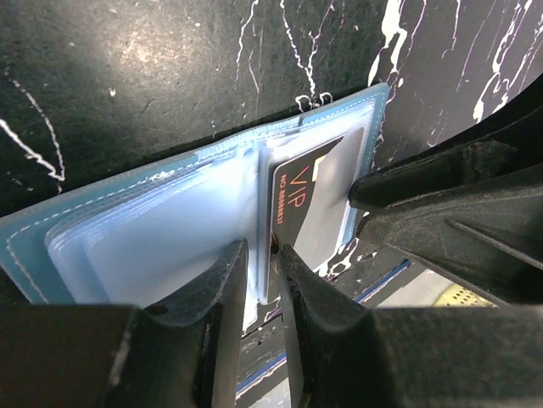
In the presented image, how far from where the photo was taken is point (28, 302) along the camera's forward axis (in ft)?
0.31

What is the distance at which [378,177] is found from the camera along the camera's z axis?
0.16m

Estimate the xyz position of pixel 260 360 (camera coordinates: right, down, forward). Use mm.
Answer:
(-3, 119, 257)

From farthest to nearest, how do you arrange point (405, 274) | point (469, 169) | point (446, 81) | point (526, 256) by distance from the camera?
1. point (405, 274)
2. point (446, 81)
3. point (469, 169)
4. point (526, 256)

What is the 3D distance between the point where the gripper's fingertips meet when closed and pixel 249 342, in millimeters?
106

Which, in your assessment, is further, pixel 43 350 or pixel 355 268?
pixel 355 268

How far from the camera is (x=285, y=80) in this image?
11.6 centimetres

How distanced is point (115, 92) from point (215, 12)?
3.4 centimetres

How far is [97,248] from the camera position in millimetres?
93

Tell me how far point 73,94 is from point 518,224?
15.8 cm

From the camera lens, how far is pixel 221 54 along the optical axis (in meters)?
0.10

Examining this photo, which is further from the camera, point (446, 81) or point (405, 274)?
point (405, 274)

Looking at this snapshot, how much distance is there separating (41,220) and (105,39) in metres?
0.05

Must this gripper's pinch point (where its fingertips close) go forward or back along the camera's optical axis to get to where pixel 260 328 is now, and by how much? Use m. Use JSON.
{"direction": "forward", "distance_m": 0.074}

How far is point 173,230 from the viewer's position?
10.8 centimetres

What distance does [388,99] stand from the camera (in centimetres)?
16.4

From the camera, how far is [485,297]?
14.2 cm

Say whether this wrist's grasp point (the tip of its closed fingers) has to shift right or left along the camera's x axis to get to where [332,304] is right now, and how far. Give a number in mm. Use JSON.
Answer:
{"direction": "right", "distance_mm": 18}

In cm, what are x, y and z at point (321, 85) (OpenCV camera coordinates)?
(2.2, -4.7, 12.9)

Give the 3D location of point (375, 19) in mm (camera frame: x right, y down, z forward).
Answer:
(43, -72, 127)

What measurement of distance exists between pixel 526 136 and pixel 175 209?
0.15 m

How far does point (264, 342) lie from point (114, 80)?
20.9 centimetres

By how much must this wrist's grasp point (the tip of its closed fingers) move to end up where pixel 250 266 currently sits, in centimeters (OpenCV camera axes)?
(-0.5, 0.8, 0.3)

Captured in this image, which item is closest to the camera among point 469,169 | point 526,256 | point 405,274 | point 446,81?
point 526,256

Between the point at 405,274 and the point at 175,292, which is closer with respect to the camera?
the point at 175,292

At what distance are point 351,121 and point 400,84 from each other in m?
0.04

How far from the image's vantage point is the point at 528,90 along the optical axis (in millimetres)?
152
